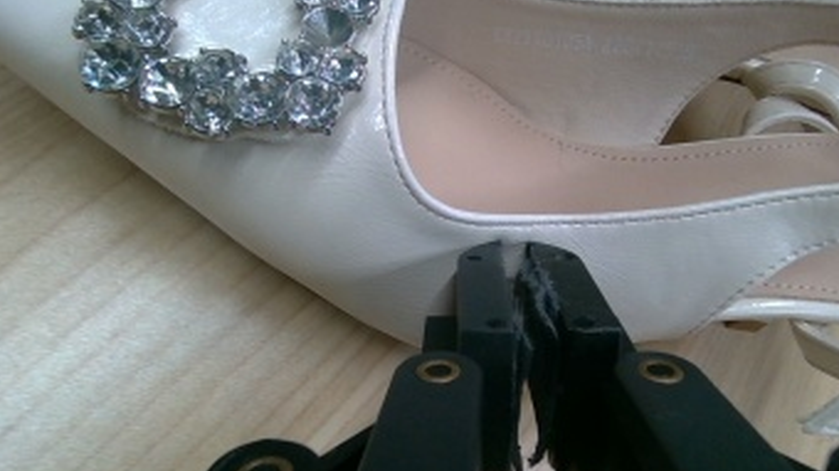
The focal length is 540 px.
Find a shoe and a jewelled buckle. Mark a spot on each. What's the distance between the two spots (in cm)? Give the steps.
Shoe: pixel (492, 144), depth ≈ 12.2 cm
Jewelled buckle: pixel (215, 102), depth ≈ 8.4 cm
Offset in the image plane ≈ 4.6 cm
Depth offset = 12.2 − 8.4 = 3.8 cm
Straight-line distance = √(offset in the image plane² + depth offset²) = √(4.6² + 3.8²) = 6.0 cm
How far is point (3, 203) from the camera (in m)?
0.10
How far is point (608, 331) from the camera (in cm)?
7.4
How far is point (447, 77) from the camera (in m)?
0.13
